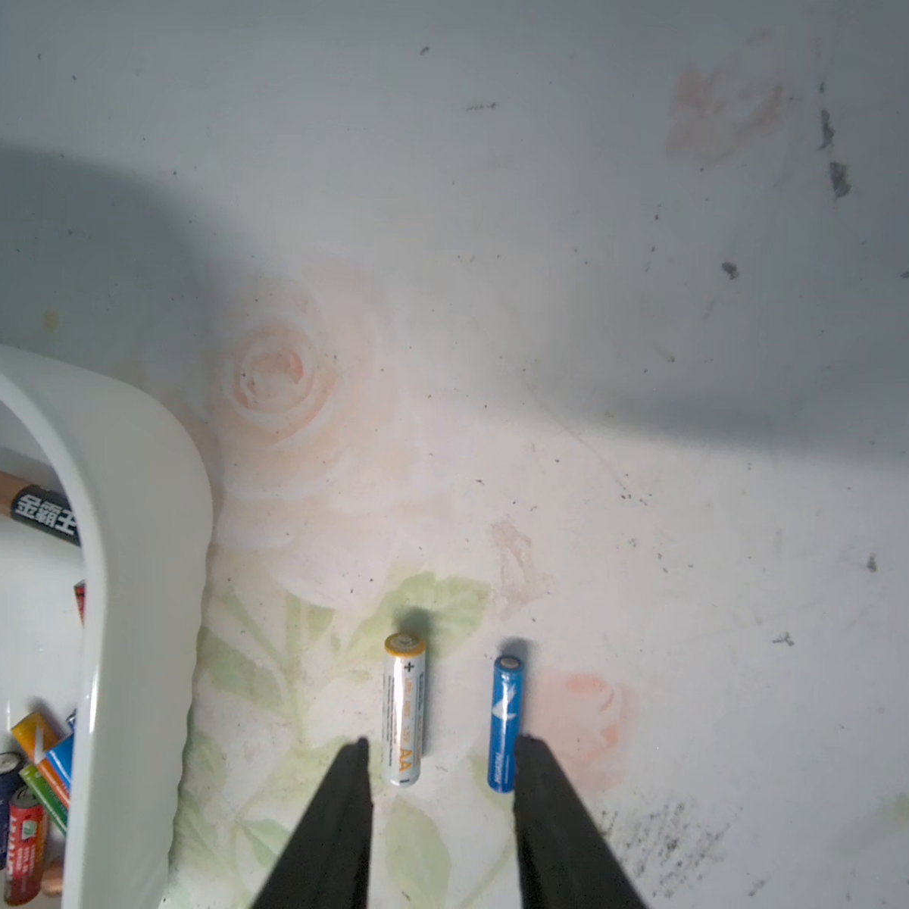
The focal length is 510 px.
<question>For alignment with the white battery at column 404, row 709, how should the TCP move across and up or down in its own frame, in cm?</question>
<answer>left 0.8 cm; down 5.9 cm</answer>
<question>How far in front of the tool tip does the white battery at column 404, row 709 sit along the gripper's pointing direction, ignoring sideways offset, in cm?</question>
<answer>~5.9 cm</answer>
